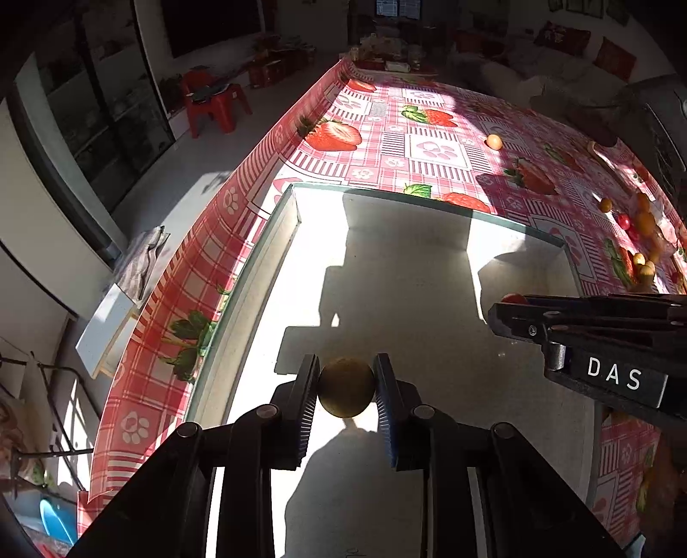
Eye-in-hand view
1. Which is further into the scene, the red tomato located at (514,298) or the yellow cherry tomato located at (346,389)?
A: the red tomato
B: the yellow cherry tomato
A
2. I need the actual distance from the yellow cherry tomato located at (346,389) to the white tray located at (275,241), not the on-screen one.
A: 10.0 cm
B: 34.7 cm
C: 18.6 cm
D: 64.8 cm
A
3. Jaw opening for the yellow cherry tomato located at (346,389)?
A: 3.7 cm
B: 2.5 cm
B
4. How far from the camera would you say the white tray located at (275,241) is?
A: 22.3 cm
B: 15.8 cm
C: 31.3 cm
B
